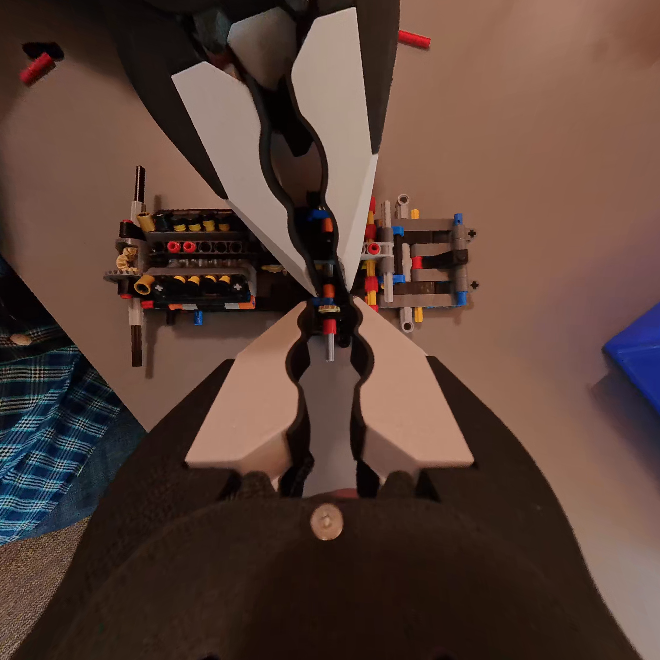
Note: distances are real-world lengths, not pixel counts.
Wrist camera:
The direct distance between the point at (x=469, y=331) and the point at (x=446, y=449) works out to 13.2 centimetres.
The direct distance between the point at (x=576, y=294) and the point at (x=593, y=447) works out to 9.7 centimetres.
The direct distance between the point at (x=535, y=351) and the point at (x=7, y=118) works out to 38.0 centimetres.
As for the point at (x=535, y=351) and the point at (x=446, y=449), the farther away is the point at (x=535, y=351).
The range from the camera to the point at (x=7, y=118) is 18.4 centimetres.
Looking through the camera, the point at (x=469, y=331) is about 17.8 centimetres away.
